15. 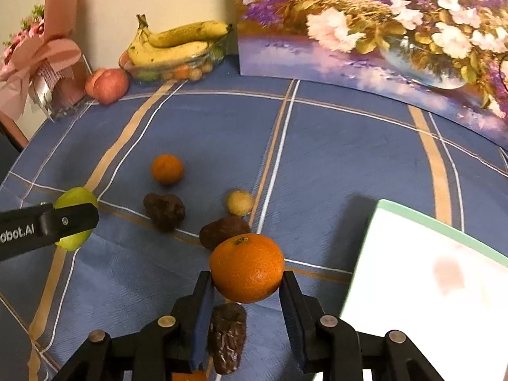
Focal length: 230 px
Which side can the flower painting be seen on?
right
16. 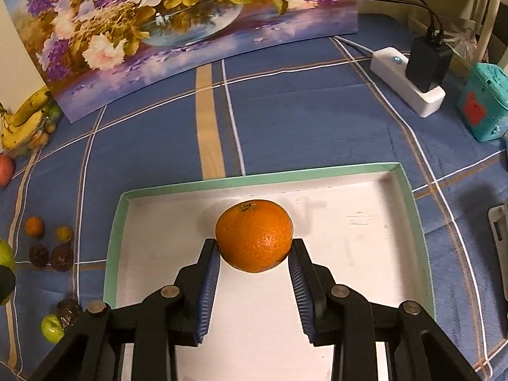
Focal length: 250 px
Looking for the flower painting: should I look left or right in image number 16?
left
